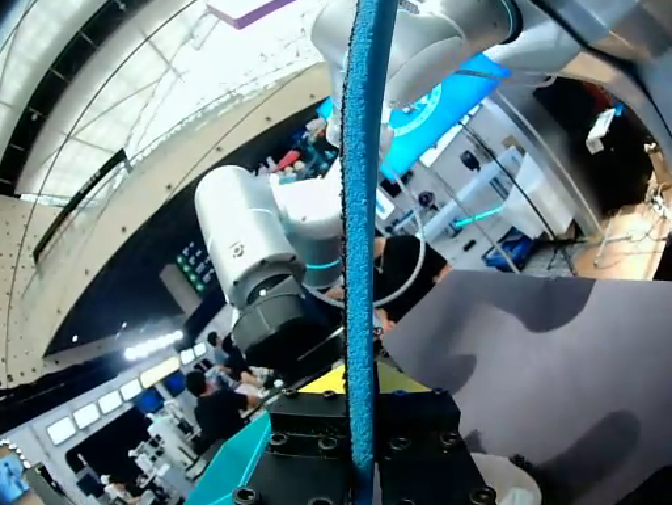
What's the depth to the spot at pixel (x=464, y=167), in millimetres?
3554 mm
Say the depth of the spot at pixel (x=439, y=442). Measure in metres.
0.061 m
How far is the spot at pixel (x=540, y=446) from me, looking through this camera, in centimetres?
17.5 cm
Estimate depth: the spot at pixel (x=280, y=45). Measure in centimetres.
413.7 cm
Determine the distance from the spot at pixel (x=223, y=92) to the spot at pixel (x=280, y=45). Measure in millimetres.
1435 mm
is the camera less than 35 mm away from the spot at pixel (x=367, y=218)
No
